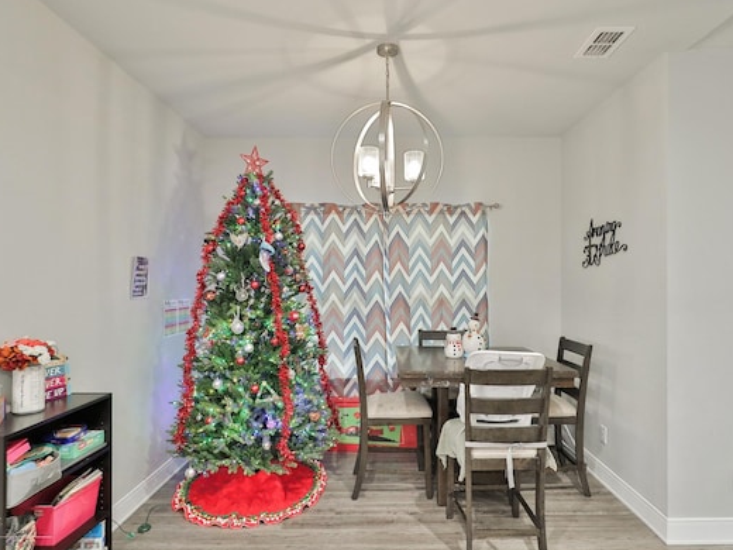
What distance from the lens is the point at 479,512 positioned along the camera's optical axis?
2.74 meters

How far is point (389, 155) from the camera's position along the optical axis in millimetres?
2223

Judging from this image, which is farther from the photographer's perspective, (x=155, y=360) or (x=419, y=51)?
(x=155, y=360)

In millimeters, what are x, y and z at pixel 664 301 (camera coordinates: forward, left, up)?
(2405, -1598, -139)

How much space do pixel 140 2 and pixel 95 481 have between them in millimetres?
2119

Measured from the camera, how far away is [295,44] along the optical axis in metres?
2.40

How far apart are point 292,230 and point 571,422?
7.07 ft

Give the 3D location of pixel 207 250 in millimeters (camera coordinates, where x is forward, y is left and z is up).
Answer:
(2815, 948, 149)

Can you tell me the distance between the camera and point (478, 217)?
383 centimetres

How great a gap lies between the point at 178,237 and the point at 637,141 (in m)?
3.12

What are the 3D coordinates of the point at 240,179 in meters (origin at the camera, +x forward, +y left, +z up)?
(2.86, 0.77, 0.58)

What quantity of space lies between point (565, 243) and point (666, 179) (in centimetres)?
138

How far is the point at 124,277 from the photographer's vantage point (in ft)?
9.03

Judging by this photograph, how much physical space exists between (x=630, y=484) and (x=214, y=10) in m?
3.40

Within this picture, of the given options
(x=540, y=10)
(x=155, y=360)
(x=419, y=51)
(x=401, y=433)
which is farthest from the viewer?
(x=401, y=433)

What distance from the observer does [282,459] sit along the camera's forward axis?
107 inches

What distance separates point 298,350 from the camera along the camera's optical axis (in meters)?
2.89

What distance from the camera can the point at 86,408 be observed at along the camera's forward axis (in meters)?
2.11

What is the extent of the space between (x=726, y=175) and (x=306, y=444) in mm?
2787

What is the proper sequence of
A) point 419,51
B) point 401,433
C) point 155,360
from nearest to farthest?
1. point 419,51
2. point 155,360
3. point 401,433

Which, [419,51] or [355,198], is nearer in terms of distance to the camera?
[419,51]

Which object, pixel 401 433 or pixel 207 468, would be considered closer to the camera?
pixel 207 468

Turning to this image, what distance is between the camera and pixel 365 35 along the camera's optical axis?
2.30m
